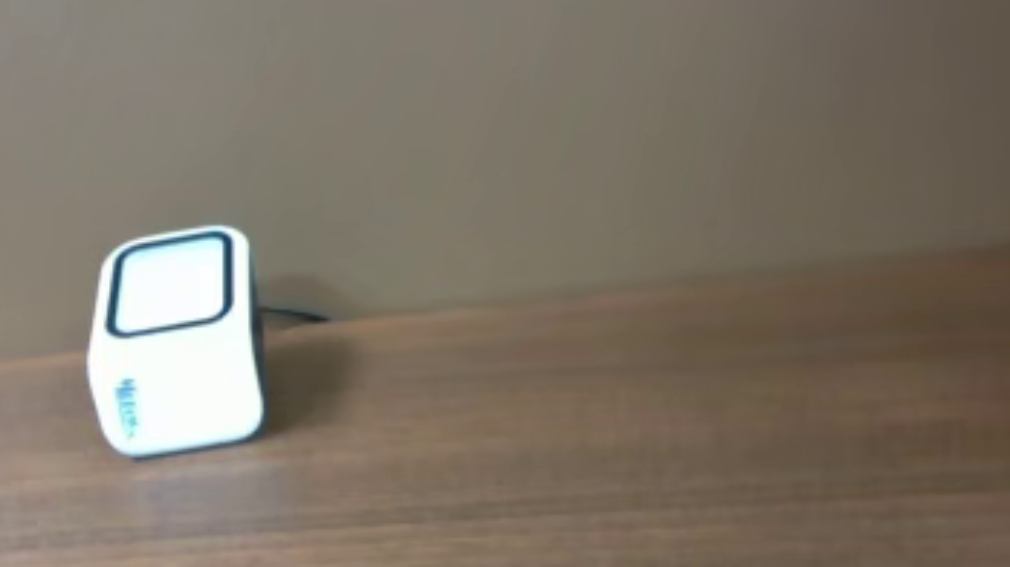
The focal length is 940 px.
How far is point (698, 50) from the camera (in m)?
0.551
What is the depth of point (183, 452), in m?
0.519
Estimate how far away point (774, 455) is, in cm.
43.1
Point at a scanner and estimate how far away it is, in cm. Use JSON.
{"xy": [177, 339], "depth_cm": 50.2}
